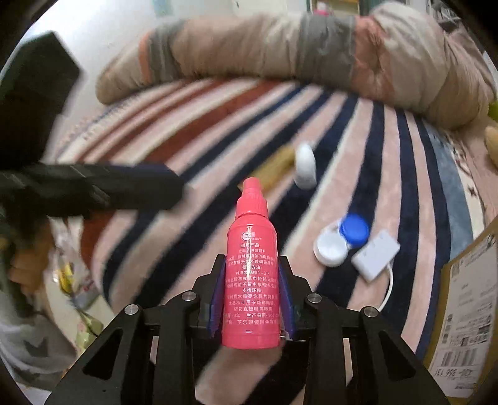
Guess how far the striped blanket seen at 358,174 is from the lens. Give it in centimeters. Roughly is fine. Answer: 21 centimeters
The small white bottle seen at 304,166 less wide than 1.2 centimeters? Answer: no
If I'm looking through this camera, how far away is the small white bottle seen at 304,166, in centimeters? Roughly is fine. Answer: 20 centimeters
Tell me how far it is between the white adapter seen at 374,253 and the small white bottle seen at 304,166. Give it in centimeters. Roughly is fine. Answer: 12 centimeters
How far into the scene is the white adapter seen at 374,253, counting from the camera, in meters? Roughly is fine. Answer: 0.13 meters
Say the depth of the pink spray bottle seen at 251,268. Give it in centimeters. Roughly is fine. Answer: 10 centimeters
